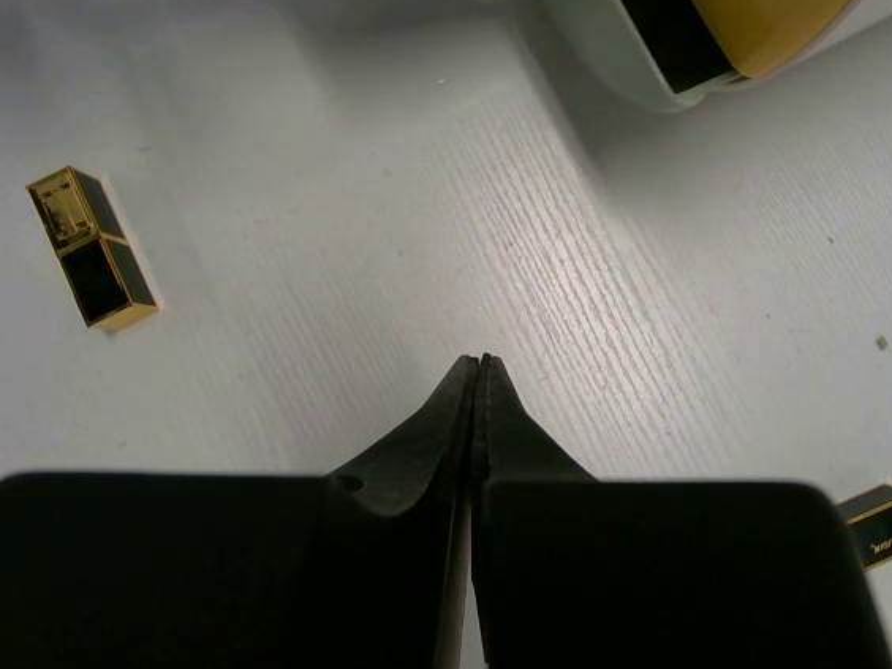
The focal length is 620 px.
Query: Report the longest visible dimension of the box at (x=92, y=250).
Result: 7.8 centimetres.
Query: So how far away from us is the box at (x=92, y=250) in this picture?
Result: 28.0 centimetres.
